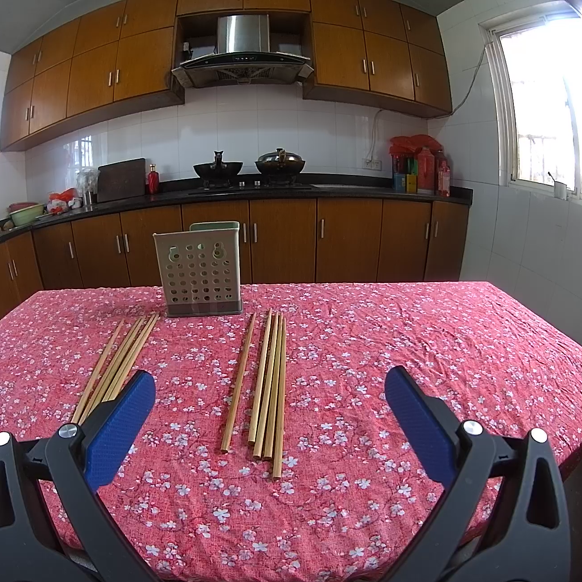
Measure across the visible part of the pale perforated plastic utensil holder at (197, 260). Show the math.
Actual span ≈ 12.3 cm
Edge pixels: (160, 271), (239, 267)
Span in the image = √((239 − 160)² + (271 − 267)²) = 79 px
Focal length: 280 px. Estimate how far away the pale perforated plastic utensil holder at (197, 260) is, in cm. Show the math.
Depth = focal length × actual span ÷ span in the image = 280 × 12.3 ÷ 79 = 43.6 cm
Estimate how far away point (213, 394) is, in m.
0.277
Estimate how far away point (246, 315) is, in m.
0.443
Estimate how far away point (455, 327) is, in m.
0.384
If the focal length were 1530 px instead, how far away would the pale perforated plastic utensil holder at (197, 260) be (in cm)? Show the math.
Depth = focal length × actual span ÷ span in the image = 1530 × 12.3 ÷ 79 = 238.2 cm
